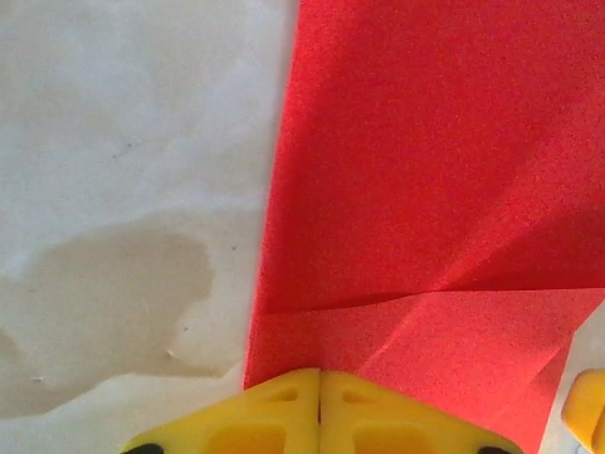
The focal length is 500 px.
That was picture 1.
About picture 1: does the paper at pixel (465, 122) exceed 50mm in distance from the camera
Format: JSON {"value": true}
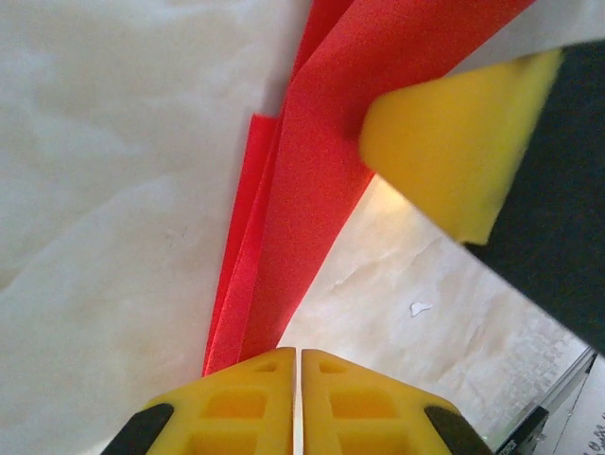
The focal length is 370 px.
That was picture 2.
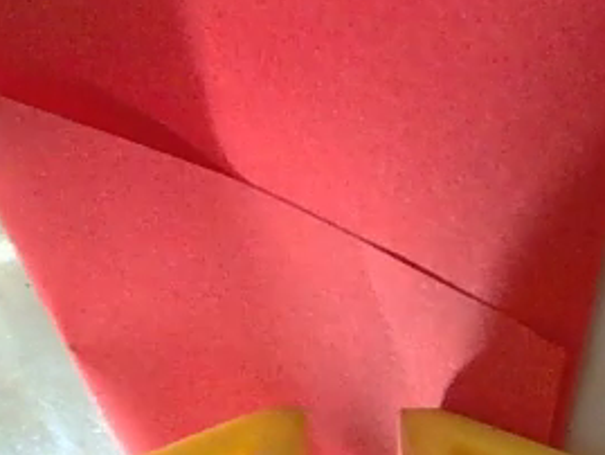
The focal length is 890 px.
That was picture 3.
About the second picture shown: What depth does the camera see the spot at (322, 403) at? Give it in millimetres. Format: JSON {"value_mm": 64}
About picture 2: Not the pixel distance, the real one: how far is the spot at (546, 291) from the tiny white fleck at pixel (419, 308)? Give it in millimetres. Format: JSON {"value_mm": 95}
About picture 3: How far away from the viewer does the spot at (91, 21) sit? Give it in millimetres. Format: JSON {"value_mm": 111}
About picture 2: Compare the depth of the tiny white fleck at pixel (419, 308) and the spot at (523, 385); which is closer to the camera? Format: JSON {"value": "tiny white fleck at pixel (419, 308)"}
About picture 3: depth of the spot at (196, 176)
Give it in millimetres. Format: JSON {"value_mm": 106}
